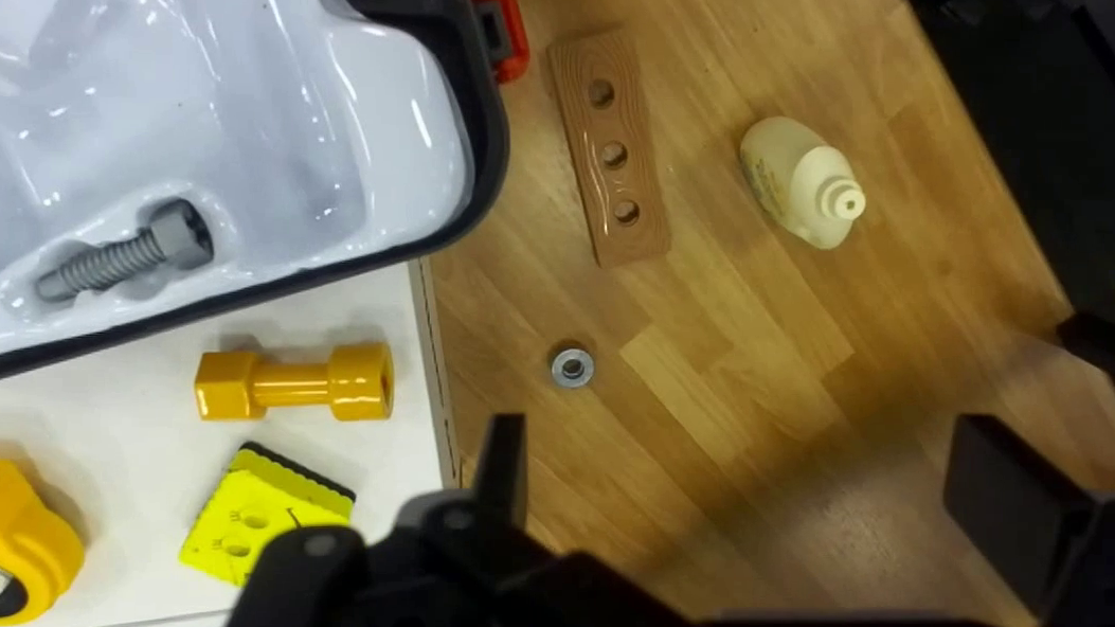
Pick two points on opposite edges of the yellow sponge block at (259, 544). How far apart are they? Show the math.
Real span ≈ 5.6 cm
Endpoints: (237, 587), (299, 470)
Span in the image = √((299 - 237)² + (587 - 470)²) = 132 px
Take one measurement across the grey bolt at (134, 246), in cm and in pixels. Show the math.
Real span ≈ 4.6 cm
Endpoints: (58, 266), (206, 228)
Span in the image = √((206 - 58)² + (266 - 228)²) = 153 px
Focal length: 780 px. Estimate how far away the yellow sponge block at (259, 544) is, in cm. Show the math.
Distance from the camera = focal length · real span / span in the image = 780 · 5.6 / 132 = 33.1 cm
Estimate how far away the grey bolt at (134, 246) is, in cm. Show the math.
Distance from the camera = focal length · real span / span in the image = 780 · 4.6 / 153 = 23.5 cm
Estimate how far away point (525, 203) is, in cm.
41.2
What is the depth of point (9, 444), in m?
0.305
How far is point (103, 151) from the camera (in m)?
0.253
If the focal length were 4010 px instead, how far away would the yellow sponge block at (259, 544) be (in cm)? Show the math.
Distance from the camera = focal length · real span / span in the image = 4010 · 5.6 / 132 = 170.1 cm
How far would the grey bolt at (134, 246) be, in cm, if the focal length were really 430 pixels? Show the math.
Distance from the camera = focal length · real span / span in the image = 430 · 4.6 / 153 = 12.9 cm
